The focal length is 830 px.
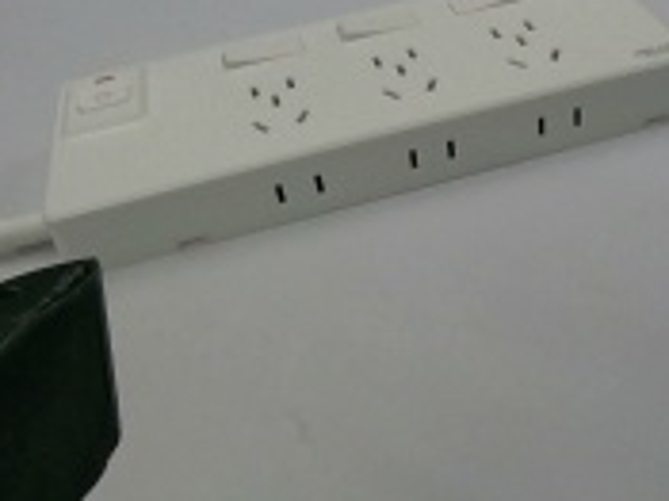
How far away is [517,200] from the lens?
259 mm

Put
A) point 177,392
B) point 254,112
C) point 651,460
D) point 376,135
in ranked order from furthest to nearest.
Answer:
point 254,112
point 376,135
point 177,392
point 651,460

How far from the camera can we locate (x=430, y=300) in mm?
234

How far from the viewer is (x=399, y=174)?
0.873 ft

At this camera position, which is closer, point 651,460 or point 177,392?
point 651,460

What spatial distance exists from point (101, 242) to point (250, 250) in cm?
4.5

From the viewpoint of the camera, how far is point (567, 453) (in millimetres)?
189

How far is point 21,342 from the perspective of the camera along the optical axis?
7.8 centimetres

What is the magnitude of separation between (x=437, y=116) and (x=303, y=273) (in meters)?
0.064

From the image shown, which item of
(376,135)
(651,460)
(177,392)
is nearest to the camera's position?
(651,460)

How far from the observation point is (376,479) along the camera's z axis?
19.5 cm

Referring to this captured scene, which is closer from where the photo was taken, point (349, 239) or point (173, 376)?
point (173, 376)

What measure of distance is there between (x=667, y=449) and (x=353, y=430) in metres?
0.075

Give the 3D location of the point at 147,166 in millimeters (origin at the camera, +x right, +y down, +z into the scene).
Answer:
(-57, -26, 266)

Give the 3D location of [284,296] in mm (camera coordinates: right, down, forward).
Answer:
(-14, 13, 247)

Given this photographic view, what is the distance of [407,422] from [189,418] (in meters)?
0.057

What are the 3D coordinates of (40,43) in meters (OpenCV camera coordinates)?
(-0.138, -0.098, 0.407)

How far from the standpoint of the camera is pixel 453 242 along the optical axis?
0.250m

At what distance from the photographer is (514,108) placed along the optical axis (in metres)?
0.260

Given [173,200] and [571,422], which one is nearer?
[571,422]

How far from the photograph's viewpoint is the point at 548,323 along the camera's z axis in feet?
0.721

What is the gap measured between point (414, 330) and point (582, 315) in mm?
46

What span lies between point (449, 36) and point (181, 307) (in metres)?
0.135
